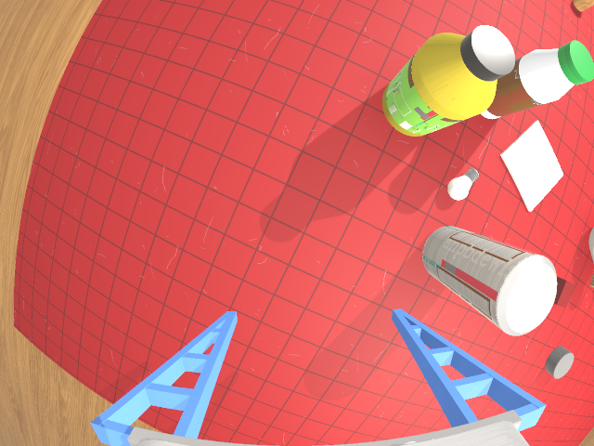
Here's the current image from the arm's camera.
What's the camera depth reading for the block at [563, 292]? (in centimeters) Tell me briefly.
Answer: Approximately 25.2 centimeters.
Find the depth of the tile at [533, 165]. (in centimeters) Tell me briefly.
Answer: 25.2 centimeters, roughly.
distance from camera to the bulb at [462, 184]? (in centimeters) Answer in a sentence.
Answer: The camera is 24.2 centimeters from the bulb at [462, 184].
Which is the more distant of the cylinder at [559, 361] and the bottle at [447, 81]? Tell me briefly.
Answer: The cylinder.
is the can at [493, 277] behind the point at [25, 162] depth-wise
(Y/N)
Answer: N
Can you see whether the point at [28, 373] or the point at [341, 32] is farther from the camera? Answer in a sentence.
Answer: My answer is the point at [28, 373].
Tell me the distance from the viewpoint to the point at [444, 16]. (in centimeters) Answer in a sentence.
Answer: It's roughly 23.8 centimeters from the lens.
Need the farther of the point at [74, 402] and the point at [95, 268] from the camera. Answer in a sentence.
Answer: The point at [74, 402] is further.
